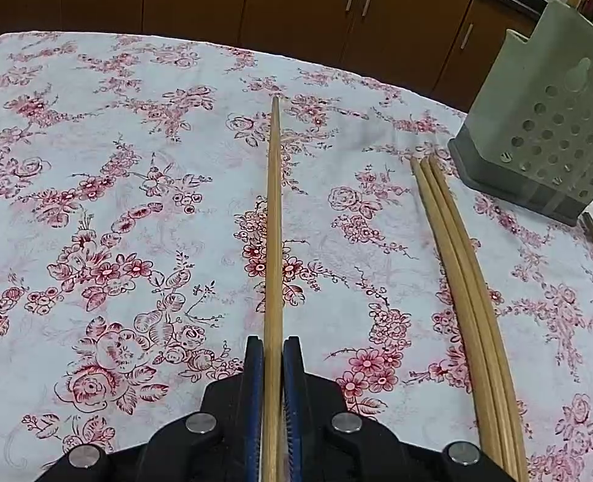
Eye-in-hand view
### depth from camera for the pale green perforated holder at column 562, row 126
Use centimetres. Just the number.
19.3

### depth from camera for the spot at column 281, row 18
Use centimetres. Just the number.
113.9

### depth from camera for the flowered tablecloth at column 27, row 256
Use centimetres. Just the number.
12.6

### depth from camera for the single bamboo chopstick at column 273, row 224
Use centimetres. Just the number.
16.4

